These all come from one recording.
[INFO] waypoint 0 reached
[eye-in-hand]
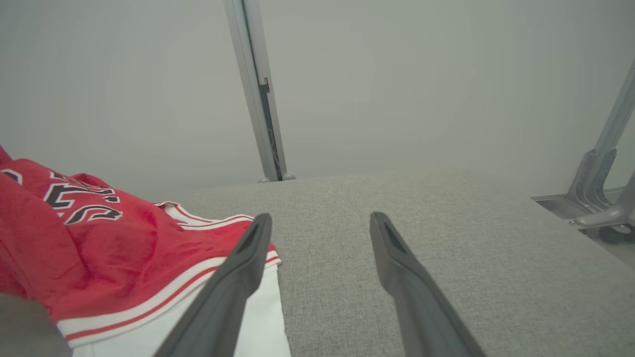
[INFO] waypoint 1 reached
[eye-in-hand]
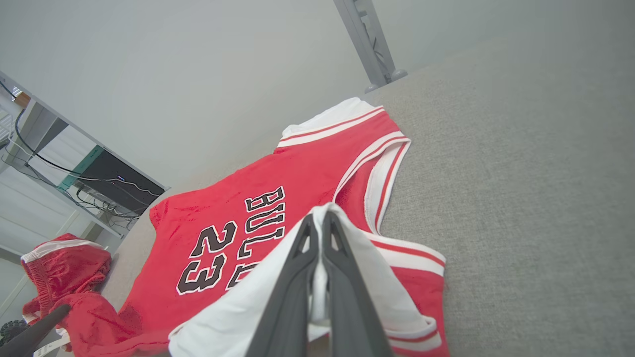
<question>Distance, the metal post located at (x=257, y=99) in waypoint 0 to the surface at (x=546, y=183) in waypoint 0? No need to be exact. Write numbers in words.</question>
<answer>Ninety-five centimetres.</answer>
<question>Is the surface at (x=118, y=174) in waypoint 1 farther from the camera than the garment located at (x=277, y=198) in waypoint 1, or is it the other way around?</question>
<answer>The surface at (x=118, y=174) in waypoint 1.</answer>
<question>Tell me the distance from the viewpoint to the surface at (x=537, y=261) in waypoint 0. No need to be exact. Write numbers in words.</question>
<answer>Twenty-two centimetres.</answer>
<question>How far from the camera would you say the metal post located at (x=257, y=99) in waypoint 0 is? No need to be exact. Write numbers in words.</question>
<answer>Sixty-three centimetres.</answer>
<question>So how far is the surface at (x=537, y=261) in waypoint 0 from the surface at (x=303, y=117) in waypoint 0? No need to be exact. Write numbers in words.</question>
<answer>Fifty-seven centimetres.</answer>
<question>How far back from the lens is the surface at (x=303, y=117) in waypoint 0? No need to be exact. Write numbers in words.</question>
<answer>Sixty-six centimetres.</answer>
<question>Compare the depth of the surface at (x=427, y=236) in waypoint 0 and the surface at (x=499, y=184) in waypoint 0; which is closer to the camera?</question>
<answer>The surface at (x=427, y=236) in waypoint 0.</answer>
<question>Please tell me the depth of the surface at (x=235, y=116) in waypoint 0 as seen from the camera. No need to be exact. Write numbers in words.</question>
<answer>Sixty-four centimetres.</answer>
